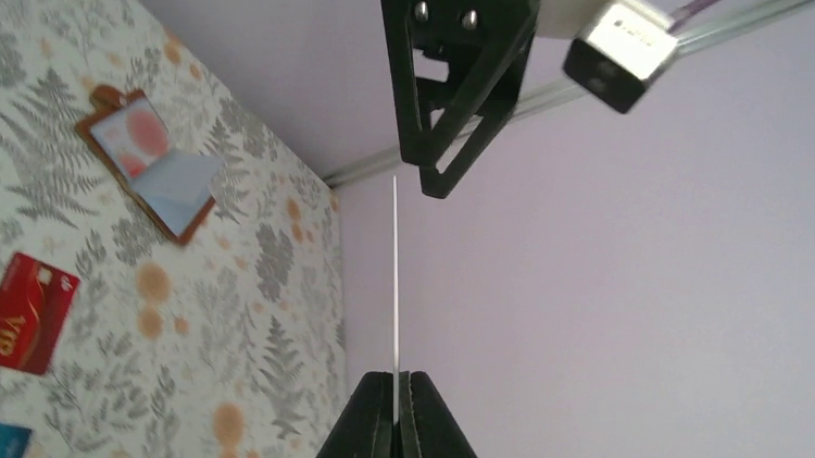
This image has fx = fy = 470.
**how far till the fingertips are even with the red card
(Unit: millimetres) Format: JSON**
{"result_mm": 216}

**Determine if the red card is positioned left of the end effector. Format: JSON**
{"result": true}

